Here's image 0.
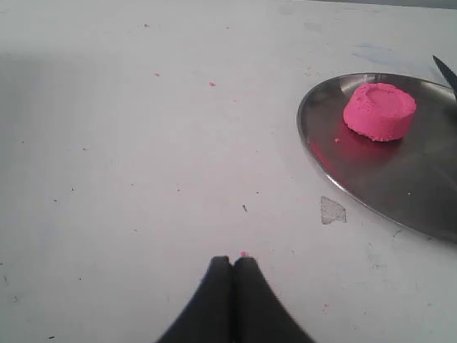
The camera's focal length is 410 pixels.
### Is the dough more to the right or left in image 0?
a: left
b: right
b

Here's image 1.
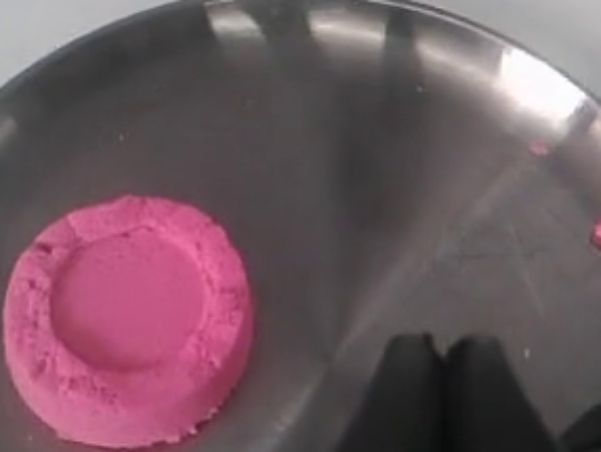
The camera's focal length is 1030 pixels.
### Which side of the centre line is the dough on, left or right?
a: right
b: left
b

